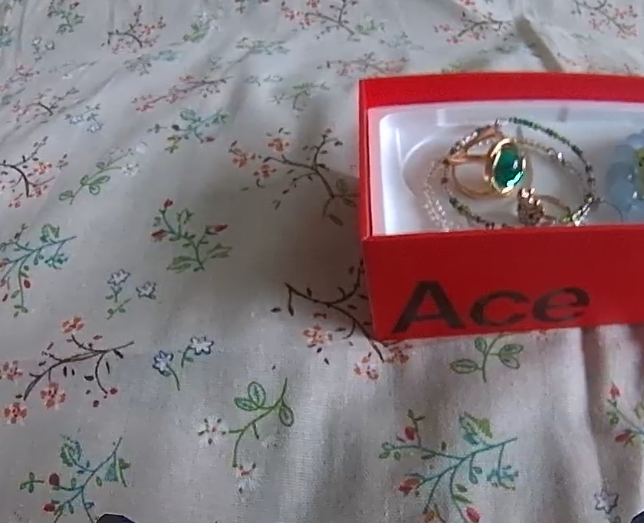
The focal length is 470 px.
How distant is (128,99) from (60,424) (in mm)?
224

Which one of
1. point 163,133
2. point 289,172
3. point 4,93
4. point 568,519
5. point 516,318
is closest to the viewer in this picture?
point 568,519

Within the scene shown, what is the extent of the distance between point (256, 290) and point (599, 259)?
0.419 ft

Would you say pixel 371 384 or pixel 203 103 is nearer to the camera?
pixel 371 384

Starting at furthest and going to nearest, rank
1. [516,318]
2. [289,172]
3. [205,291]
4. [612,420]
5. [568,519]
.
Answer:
[289,172] > [205,291] > [516,318] > [612,420] > [568,519]

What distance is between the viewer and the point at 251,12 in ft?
1.388

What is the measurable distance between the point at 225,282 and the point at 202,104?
0.141m

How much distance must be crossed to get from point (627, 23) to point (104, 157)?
0.394m

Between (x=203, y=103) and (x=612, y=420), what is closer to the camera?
(x=612, y=420)

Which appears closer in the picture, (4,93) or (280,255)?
(280,255)

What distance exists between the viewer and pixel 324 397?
191 mm

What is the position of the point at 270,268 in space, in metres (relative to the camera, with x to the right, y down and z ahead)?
(-0.021, 0.003, 0.228)

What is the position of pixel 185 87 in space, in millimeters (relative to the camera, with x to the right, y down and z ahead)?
(-89, -113, 342)

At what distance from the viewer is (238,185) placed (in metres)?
0.266

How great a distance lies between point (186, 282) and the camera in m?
0.228

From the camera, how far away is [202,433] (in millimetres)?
184

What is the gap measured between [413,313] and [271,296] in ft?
0.188

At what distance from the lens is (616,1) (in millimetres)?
380

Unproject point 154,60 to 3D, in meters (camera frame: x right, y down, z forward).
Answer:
(-0.126, -0.151, 0.385)

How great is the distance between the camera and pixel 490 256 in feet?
0.556

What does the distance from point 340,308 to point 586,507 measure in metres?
0.117

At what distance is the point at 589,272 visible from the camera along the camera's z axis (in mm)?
172

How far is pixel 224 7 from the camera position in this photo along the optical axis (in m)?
0.428
